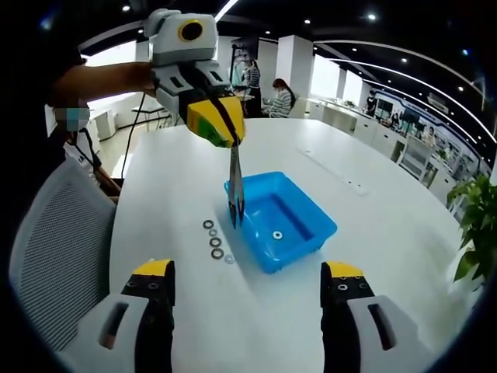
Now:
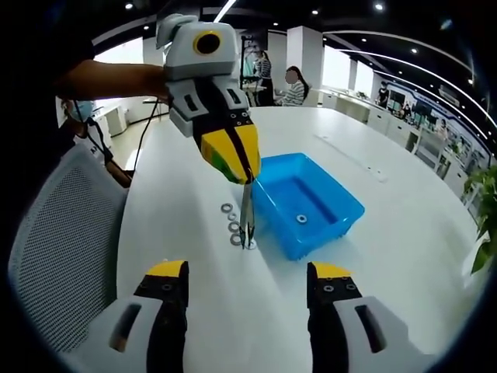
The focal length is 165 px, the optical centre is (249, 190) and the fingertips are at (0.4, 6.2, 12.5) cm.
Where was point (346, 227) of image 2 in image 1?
[319, 243]
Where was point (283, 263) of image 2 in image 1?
[259, 277]
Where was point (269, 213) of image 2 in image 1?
[246, 230]
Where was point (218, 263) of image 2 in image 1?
[201, 275]
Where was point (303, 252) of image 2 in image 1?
[277, 267]
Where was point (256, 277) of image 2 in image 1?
[236, 289]
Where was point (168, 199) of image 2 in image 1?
[154, 212]
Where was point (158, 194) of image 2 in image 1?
[145, 207]
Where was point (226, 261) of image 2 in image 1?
[208, 274]
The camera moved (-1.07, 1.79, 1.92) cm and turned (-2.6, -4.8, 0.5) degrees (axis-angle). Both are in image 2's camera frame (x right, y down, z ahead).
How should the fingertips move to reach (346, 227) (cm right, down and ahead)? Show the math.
In image 1: (319, 243)
Lens distortion: too large to triangulate
Estimated depth ≈ 18.1 cm
Right of the camera ≈ 12.5 cm
Down from the camera ≈ 4.8 cm
Offset = (right, down, depth) − fingertips = (12.5, 4.8, 18.1) − (0.4, 6.2, 12.5) = (12.1, -1.4, 5.6) cm
Is that point where the fingertips would close? no
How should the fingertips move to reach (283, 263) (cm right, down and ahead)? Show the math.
In image 1: (259, 277)
Lens distortion: too large to triangulate
Estimated depth ≈ 18.8 cm
Right of the camera ≈ 4.2 cm
Down from the camera ≈ 9.2 cm
Offset = (right, down, depth) − fingertips = (4.2, 9.2, 18.8) − (0.4, 6.2, 12.5) = (3.8, 3.0, 6.3) cm
Is that point where the fingertips would close? no
